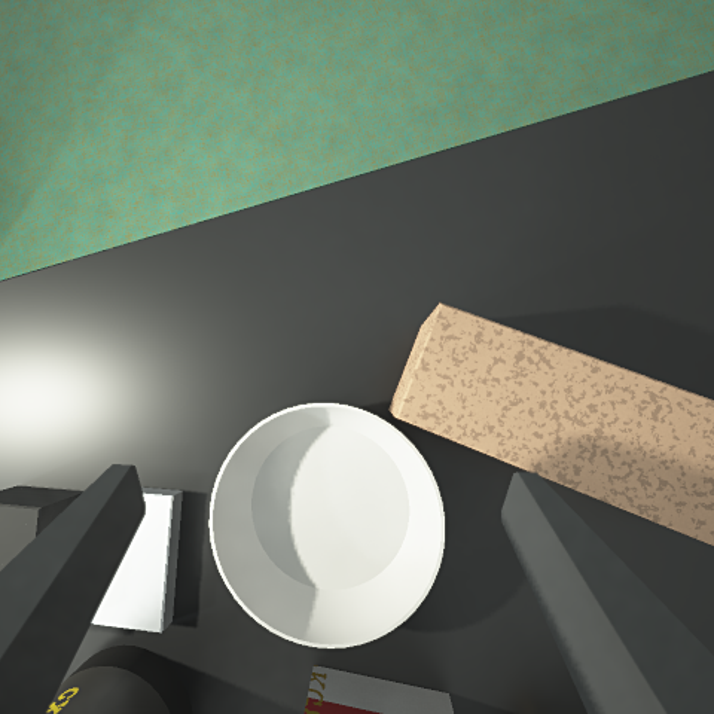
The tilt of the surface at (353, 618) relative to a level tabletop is 64°.
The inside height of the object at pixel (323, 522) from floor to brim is 0.022 metres.
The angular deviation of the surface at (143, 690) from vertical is 0°.
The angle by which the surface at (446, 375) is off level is 0°.
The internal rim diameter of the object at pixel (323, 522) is 0.096 metres.
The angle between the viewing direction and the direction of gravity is 5°.
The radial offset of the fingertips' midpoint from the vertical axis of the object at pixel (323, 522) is 0.034 metres.
